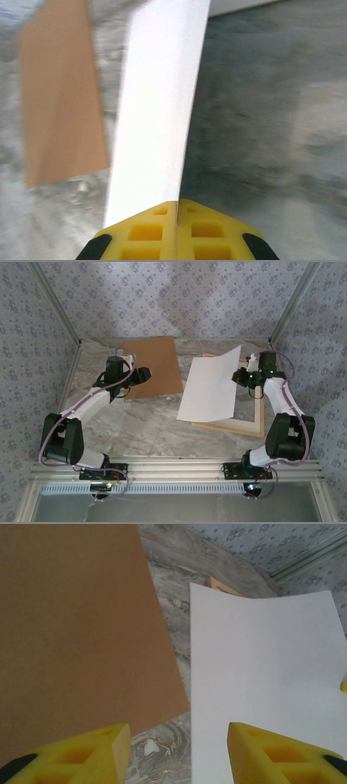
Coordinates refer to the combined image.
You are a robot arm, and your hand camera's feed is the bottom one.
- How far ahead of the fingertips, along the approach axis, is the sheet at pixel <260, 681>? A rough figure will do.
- 11 inches
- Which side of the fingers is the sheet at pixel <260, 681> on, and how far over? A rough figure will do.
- right 6 inches
